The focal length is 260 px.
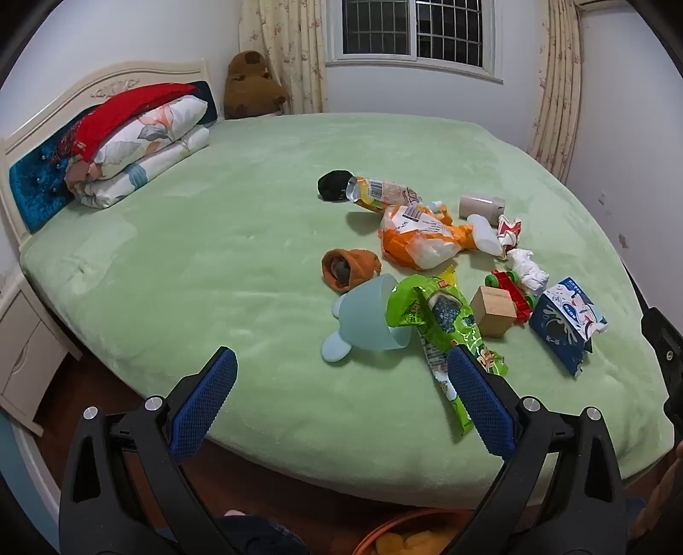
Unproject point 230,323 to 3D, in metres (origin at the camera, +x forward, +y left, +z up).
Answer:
(0.252, 0.117, -0.047)

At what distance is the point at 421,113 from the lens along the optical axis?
6.035 ft

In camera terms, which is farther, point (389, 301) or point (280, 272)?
point (280, 272)

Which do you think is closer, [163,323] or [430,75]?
[163,323]

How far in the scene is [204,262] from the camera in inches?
13.21

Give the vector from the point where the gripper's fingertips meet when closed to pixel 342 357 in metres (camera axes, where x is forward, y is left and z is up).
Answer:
(0.080, 0.000, -0.031)

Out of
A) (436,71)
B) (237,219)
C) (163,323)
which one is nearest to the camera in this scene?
(163,323)

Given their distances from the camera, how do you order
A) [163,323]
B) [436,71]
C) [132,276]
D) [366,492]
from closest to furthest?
[366,492]
[163,323]
[132,276]
[436,71]

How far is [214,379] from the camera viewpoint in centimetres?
8.1

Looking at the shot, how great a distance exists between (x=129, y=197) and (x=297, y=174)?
659 mm

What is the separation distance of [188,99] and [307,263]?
1.171m

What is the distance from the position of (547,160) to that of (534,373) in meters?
2.392

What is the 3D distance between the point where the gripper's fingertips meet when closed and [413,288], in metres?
0.087

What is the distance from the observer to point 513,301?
0.755ft

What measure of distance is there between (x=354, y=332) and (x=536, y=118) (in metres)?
2.474

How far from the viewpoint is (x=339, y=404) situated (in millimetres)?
190

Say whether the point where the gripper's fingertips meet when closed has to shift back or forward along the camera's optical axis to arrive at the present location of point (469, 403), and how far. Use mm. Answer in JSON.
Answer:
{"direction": "back", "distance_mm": 49}

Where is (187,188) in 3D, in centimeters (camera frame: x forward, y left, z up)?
(62.0, 44.1, 25.3)

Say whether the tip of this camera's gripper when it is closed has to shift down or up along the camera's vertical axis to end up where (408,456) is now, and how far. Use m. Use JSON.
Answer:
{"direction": "down", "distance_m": 0.099}

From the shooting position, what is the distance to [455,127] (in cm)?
109.2

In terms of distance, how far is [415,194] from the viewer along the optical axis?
0.383m

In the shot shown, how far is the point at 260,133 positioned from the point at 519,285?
126.0 cm

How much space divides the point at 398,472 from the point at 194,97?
1.446 meters

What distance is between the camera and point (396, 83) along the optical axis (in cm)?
172.7

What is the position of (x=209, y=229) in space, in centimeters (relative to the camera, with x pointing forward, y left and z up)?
(41.1, 23.2, 8.4)

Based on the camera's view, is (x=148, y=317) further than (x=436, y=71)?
No

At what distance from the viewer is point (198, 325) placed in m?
0.251
